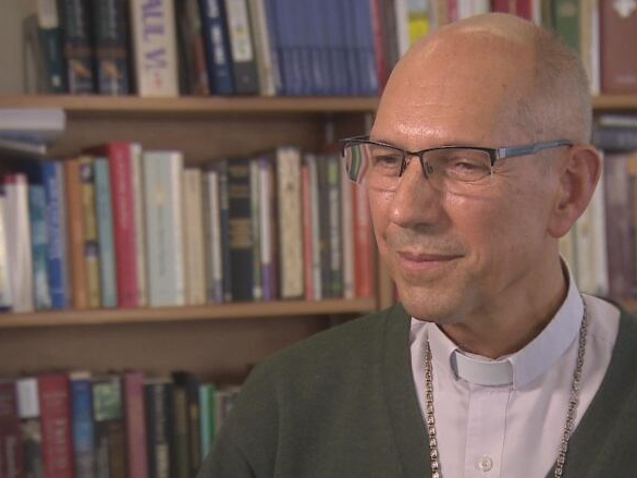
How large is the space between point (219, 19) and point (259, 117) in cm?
36

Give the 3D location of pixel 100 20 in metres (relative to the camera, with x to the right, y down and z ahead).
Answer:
(-0.42, -0.43, 1.93)

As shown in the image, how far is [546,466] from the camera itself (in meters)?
1.11

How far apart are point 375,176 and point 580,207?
0.25 meters

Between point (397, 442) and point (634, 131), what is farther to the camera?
point (634, 131)

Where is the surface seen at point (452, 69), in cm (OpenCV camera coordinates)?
(15, -18, 107)

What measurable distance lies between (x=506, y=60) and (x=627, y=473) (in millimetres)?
470

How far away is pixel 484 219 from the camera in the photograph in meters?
1.06

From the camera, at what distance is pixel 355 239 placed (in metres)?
2.09

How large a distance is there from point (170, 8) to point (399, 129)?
1.03 m

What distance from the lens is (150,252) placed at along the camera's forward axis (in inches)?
78.6

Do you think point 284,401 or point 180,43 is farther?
point 180,43

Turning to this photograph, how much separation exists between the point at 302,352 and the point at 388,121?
35cm

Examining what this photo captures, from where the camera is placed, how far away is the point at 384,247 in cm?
111

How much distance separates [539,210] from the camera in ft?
3.61

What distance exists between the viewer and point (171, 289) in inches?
78.9

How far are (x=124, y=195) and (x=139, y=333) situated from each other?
0.41m

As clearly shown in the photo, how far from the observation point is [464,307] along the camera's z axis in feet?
3.51

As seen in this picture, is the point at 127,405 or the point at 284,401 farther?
the point at 127,405

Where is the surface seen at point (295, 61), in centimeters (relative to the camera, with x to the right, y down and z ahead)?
(-5, -36, 201)

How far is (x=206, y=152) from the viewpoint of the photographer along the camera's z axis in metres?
2.26
